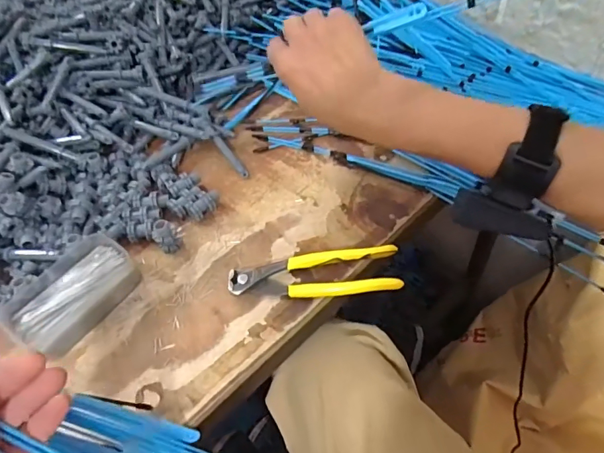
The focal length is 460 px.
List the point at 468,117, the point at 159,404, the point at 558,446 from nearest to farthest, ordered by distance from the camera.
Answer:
1. the point at 468,117
2. the point at 159,404
3. the point at 558,446

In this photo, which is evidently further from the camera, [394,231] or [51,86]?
[51,86]

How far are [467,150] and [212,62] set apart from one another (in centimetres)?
47.2

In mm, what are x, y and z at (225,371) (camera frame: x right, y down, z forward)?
(-67, 128, 410)

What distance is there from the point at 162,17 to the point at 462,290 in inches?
33.83

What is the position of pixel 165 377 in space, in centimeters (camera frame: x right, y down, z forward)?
(-12.1, 13.4, 41.8)

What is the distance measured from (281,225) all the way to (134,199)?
0.17m

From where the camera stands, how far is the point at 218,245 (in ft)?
1.64

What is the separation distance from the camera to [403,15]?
373 mm

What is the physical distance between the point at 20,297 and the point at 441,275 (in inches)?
34.50

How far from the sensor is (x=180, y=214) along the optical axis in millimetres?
518

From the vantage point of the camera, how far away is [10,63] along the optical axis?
60.5 centimetres

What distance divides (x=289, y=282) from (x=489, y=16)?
50.9cm

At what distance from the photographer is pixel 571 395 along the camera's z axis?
65.3 cm

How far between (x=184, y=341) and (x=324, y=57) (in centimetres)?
28.2

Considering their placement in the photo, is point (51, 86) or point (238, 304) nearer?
point (238, 304)

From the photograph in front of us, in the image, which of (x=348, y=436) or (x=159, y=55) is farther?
(x=159, y=55)

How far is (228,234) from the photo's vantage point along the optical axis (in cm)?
50.7

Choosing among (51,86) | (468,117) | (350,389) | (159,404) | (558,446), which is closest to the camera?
(468,117)

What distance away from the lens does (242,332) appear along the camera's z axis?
43.3cm

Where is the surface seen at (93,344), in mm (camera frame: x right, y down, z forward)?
(-197, 112, 448)

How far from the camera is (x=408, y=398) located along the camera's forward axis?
1.513 ft

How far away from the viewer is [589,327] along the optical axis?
0.61 m
